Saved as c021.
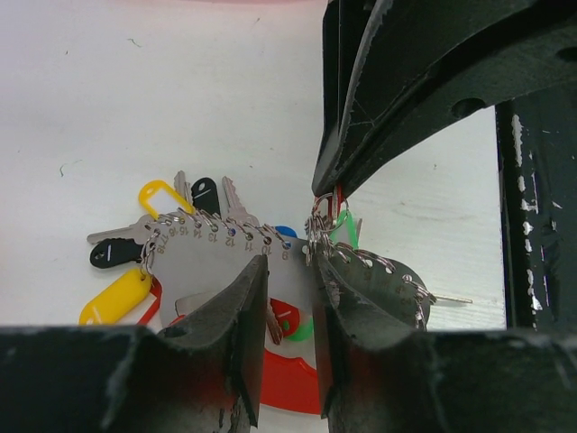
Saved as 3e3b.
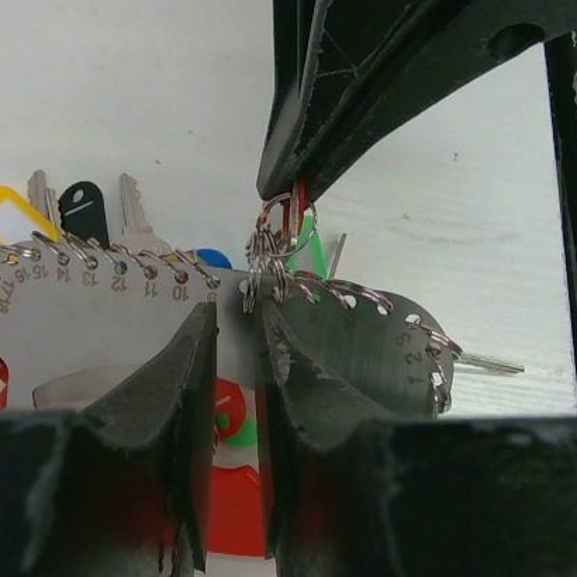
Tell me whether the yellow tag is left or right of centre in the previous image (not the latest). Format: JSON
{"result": "left"}
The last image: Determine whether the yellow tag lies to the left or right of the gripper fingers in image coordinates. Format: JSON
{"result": "left"}
